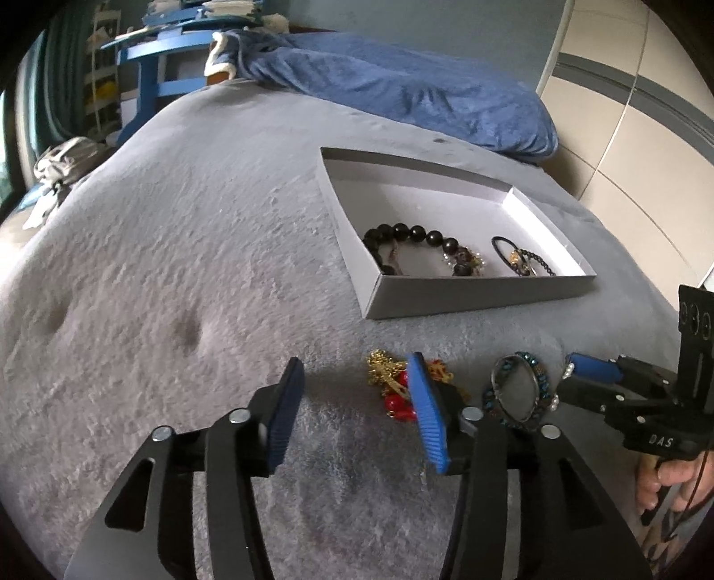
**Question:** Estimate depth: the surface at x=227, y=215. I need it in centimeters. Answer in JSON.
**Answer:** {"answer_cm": 19.7}

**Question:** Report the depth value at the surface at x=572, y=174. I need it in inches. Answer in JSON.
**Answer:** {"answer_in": 46.4}

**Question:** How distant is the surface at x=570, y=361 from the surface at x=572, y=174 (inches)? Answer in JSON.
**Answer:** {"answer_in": 67.5}

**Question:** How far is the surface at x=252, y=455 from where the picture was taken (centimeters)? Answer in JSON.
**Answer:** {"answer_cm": 6.4}

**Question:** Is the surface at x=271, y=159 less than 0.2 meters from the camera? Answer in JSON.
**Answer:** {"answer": false}

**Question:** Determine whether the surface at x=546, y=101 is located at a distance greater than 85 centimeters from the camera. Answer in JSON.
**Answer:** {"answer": true}

